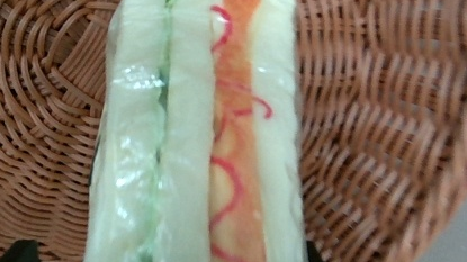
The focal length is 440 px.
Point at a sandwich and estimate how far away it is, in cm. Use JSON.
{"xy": [198, 138], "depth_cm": 11.0}
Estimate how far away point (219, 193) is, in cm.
10.6
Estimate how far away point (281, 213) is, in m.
0.107
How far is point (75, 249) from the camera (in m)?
0.217
